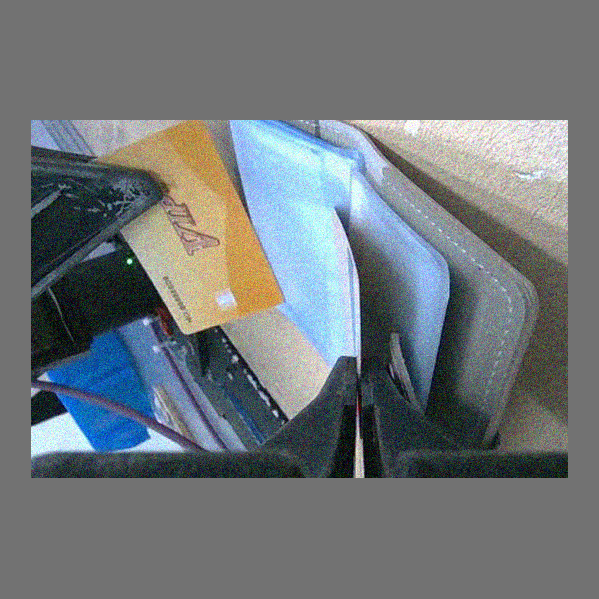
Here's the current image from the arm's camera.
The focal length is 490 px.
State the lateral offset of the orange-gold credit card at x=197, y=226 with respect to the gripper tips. 7.0 cm left
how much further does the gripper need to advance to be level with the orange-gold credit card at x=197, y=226 about 7.7 cm
